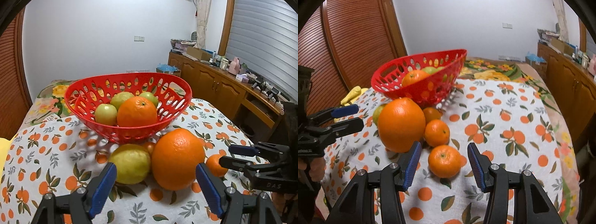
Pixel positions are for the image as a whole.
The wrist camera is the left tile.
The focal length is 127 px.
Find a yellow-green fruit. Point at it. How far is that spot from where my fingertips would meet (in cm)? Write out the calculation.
Where the fingertips would meet: at (157, 163), depth ≈ 13.1 cm
Yellow-green fruit: at (130, 163), depth ≈ 15.4 cm
Ahead = object depth - fingertip depth = 15.4 - 13.1 = 2.3 cm
Right of the fingertips ≈ -3.3 cm
Down from the fingertips ≈ 0.6 cm
Straight-line distance = sqrt(ahead^2 + right^2 + down^2) = sqrt(2.3^2 + (-3.3)^2 + 0.6^2) = 4.1 cm
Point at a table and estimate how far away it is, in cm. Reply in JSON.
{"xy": [149, 219], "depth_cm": 14.7}
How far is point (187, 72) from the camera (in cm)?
170.2
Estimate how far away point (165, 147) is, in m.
0.155
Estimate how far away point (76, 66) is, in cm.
147.4
